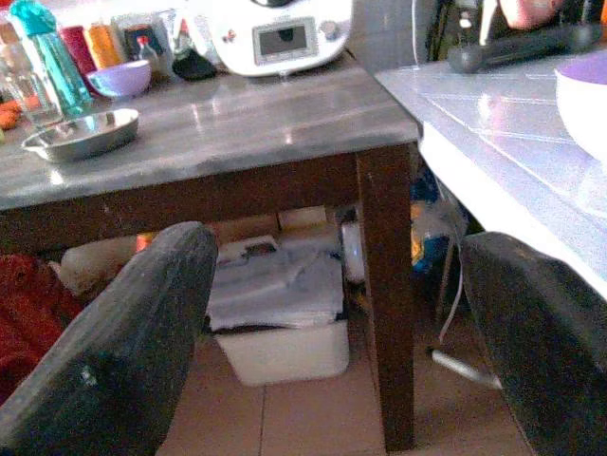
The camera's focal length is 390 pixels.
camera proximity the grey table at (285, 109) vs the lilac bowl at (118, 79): the grey table
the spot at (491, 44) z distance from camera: 57 centimeters
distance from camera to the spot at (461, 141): 36 centimeters
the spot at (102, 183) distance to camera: 44 centimeters
